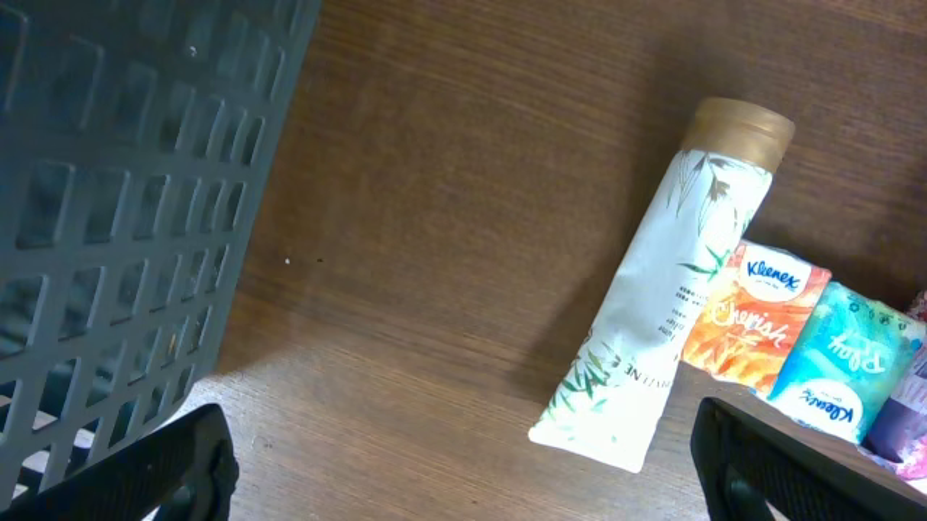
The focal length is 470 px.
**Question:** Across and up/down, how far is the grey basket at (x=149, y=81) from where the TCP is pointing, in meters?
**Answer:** That's 0.110 meters to the left and 0.057 meters up.

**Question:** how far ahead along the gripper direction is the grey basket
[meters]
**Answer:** That'd be 0.103 meters.

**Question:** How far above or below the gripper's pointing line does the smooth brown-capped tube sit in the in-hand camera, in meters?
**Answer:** 0.029 meters up.

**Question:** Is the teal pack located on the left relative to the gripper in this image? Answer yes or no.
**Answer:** no

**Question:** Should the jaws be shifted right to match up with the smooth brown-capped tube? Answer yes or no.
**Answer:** yes

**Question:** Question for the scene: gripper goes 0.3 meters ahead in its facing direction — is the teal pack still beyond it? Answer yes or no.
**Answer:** no

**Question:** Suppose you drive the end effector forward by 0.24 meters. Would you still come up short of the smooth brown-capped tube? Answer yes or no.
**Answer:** no

